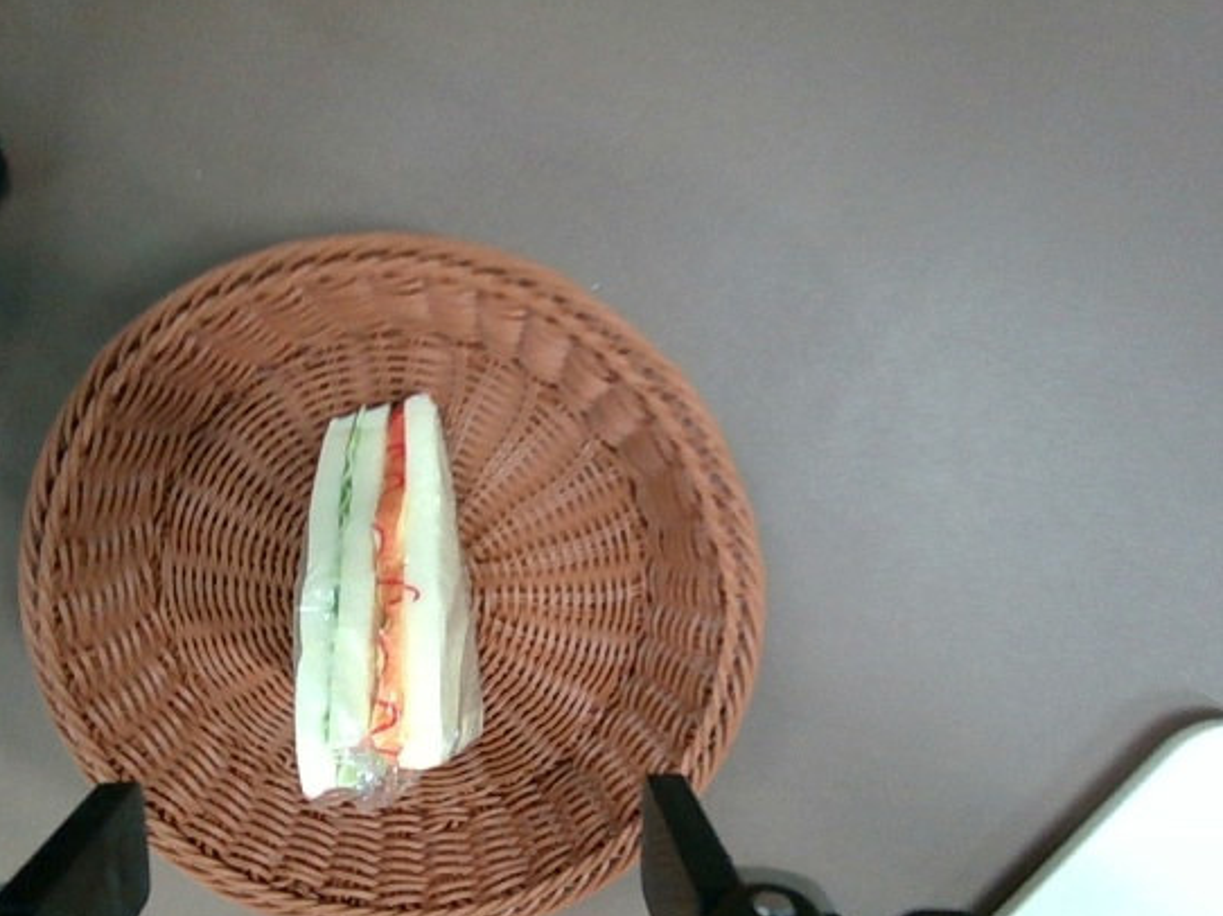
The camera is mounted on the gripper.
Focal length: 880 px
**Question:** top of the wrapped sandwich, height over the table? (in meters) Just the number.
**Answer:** 0.127

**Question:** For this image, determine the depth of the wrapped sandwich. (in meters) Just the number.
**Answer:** 0.288

